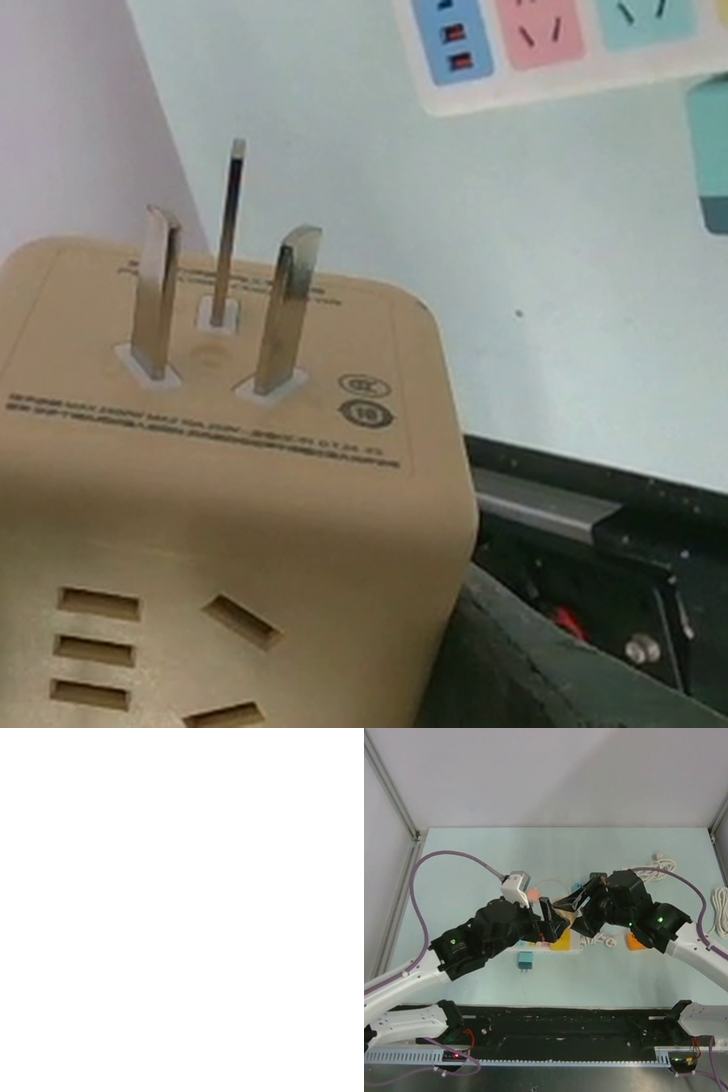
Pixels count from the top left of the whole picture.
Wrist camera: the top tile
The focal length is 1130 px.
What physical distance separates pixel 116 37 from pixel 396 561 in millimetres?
695

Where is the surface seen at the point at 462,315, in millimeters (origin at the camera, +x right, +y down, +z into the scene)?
(42, -21, 533)

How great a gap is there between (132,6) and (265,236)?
0.532ft

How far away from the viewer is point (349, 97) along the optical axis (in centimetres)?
53.4

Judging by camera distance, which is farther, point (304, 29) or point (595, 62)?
point (304, 29)

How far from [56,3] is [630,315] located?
45.5cm

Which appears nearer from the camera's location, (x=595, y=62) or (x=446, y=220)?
(x=595, y=62)

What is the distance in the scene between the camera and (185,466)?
104 millimetres

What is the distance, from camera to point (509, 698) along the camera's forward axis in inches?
4.09

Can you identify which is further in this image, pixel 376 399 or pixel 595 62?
pixel 595 62

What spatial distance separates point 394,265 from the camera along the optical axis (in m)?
0.561

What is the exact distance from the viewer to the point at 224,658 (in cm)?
11.0

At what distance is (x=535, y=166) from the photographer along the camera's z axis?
454mm

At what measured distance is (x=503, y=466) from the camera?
576mm

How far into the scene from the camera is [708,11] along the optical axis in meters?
0.330

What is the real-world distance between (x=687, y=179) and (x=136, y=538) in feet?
1.082

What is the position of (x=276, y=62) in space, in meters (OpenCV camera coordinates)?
(-0.046, -0.150, 0.570)

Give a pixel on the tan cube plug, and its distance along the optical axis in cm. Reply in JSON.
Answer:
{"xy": [185, 491], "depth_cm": 10.3}
